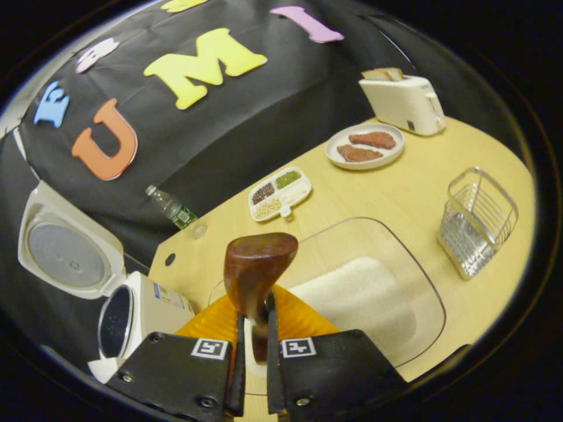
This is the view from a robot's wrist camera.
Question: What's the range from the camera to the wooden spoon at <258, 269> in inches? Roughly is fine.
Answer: roughly 3 in

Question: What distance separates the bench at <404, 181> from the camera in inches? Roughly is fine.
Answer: roughly 12 in

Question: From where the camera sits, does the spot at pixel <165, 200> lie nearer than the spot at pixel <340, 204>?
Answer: no

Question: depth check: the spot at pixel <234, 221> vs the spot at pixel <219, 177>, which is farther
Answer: the spot at pixel <219, 177>

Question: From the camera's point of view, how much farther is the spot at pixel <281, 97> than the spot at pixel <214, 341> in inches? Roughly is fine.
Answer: roughly 18 in

